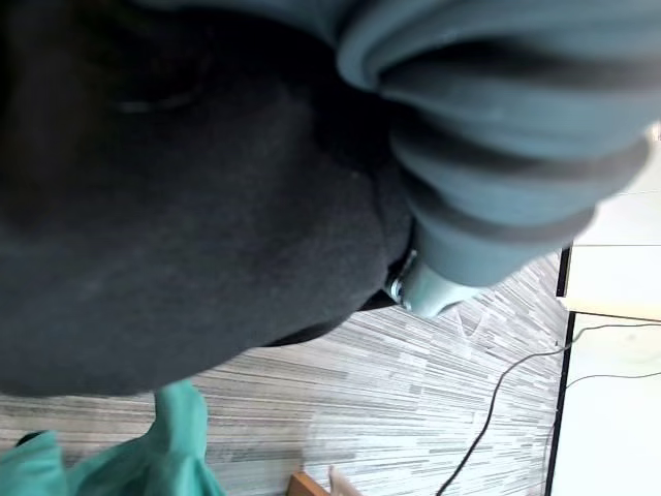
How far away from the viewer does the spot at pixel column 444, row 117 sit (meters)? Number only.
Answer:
0.069
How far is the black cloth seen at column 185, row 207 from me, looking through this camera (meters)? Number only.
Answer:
0.092
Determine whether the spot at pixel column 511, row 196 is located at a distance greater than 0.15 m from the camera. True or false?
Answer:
False
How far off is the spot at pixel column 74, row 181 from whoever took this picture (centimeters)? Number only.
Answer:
8.3
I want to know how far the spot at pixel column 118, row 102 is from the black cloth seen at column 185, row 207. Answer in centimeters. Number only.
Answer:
3.2
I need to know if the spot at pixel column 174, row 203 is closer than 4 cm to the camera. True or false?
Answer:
False
